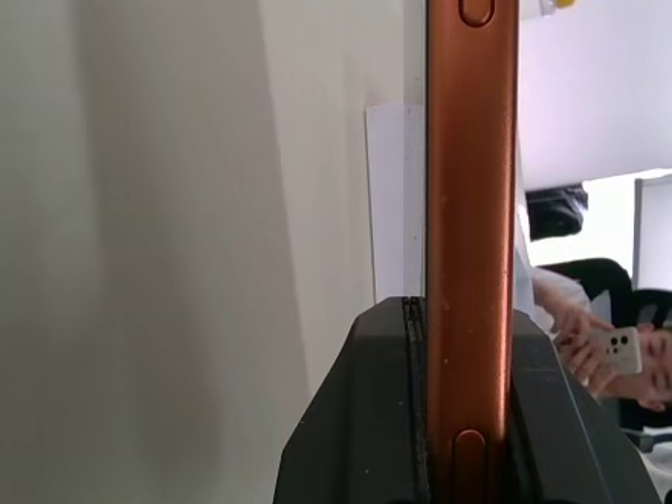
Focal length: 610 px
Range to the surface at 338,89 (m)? 0.245m
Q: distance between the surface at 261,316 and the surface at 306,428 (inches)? 3.9in
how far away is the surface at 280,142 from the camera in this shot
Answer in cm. 19.1cm
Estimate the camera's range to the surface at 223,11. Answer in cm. 16.9cm
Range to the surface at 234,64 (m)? 0.172m
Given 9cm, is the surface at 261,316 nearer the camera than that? No
